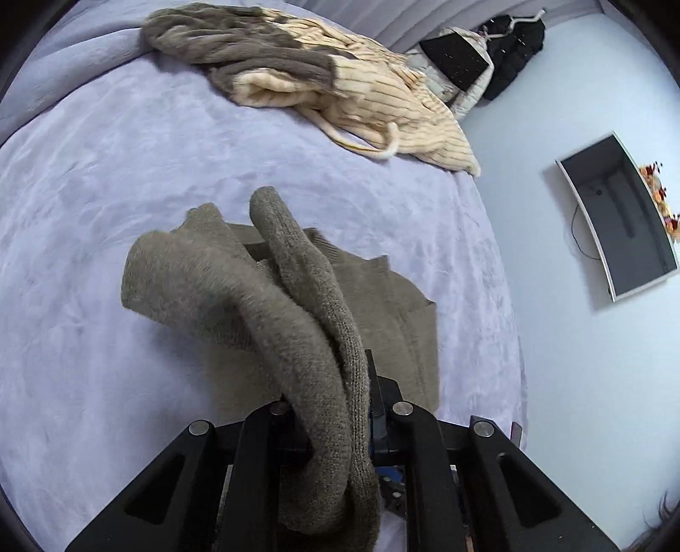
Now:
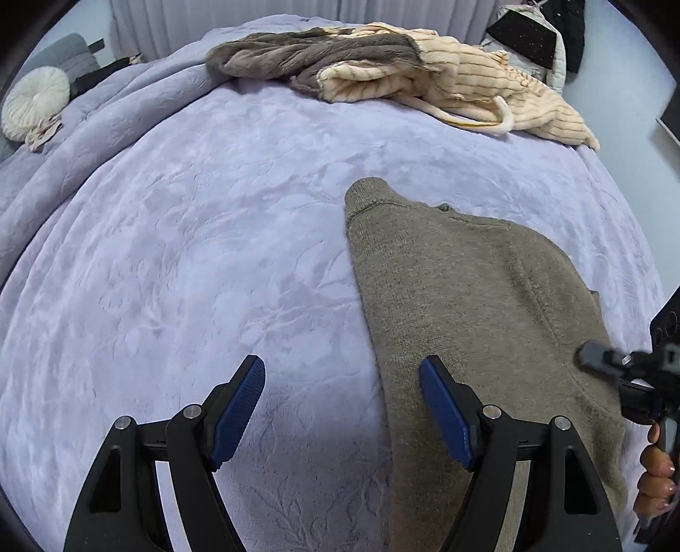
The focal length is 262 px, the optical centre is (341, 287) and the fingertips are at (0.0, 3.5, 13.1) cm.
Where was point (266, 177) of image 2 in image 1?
[170, 184]
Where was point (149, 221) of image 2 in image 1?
[64, 217]
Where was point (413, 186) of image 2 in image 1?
[293, 208]
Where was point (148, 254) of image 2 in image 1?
[64, 252]
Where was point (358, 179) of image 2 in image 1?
[259, 188]
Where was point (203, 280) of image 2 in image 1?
[116, 282]
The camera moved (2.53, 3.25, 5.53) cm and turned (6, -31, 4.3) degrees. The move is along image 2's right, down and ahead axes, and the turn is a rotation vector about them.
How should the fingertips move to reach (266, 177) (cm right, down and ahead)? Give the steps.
In image 1: (170, 184)
Lens distortion: too large to triangulate
Estimated depth ≈ 22.2 cm
Right of the camera ≈ -7.1 cm
Down from the camera ≈ -10.3 cm
Offset = (right, down, depth) - fingertips = (-7.1, -10.3, 22.2) - (0.0, 3.5, 13.1) = (-7.1, -13.8, 9.1) cm
Between the fingers? no
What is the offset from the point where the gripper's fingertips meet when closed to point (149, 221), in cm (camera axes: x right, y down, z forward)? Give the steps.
In image 1: (64, 217)
Lens distortion: too large to triangulate
Estimated depth ≈ 19.2 cm
Right of the camera ≈ -18.1 cm
Down from the camera ≈ -6.2 cm
Offset = (right, down, depth) - fingertips = (-18.1, -6.2, 19.2) - (0.0, 3.5, 13.1) = (-18.1, -9.7, 6.1) cm
Between the fingers? no
